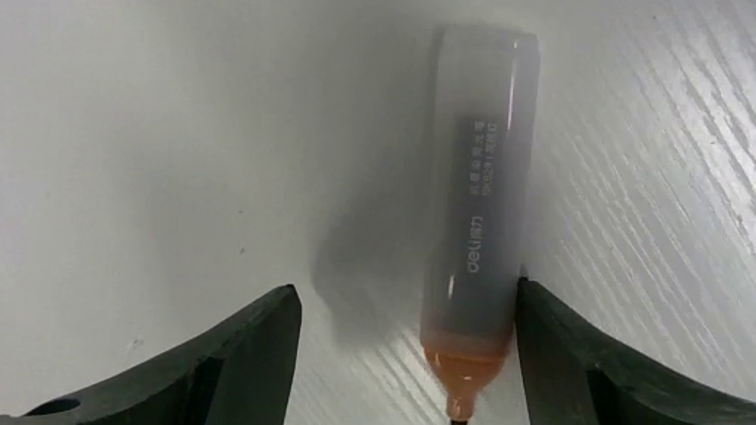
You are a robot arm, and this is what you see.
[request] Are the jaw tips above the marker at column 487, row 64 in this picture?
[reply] No.
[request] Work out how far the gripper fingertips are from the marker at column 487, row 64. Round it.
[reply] It measures 6 centimetres.
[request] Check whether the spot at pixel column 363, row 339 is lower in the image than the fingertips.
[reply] Yes.
